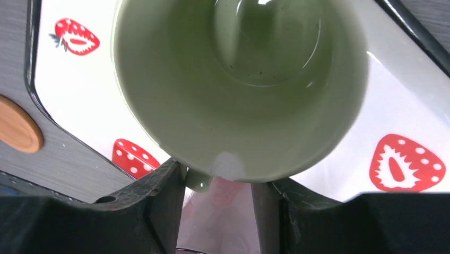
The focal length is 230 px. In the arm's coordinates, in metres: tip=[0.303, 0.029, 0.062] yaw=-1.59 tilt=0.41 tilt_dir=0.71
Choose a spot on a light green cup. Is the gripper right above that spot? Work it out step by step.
Light green cup: at (241, 71)
Spot straight below the gripper: (217, 157)
Gap right in the image ≈ 0.005 m
Gap up in the image ≈ 0.045 m
Image right, in the arm's axes = (cos(yaw), sin(yaw)) = (cos(-1.59), sin(-1.59)) = (-0.019, -1.000)
Image up, in the arm's axes = (-sin(yaw), cos(yaw)) = (1.000, -0.019)
Move = gap right · image right + gap up · image up = 0.005 · (-0.019, -1.000) + 0.045 · (1.000, -0.019) = (0.045, -0.006) m
New position = tip + move = (0.303, 0.029) + (0.045, -0.006) = (0.348, 0.023) m
Distance to move = √(0.045² + (-0.006)²) = 0.045 m
Lined up (within 0.02 m)? 0.045 ≥ 0.02, so no
